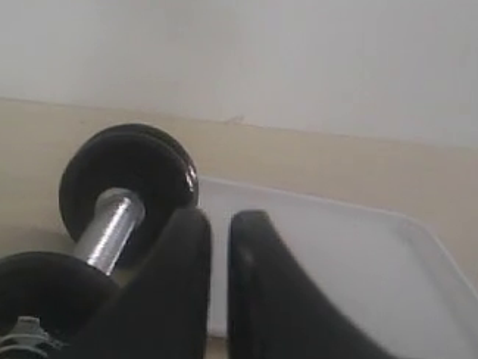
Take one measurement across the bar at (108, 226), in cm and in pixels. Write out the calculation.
Real size: about 2.6 cm
Endpoints: (92, 217), (129, 239)
Apparent size = sqrt((129 - 92)^2 + (239 - 217)^2) = 43 px
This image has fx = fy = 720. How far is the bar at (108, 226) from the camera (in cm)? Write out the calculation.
Depth = focal length * real size / apparent size = 720 * 2.6 / 43 = 43.5 cm
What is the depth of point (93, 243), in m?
0.410
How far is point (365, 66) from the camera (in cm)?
80.7
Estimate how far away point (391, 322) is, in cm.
52.2
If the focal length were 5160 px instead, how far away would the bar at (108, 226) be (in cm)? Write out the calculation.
Depth = focal length * real size / apparent size = 5160 * 2.6 / 43 = 312.0 cm
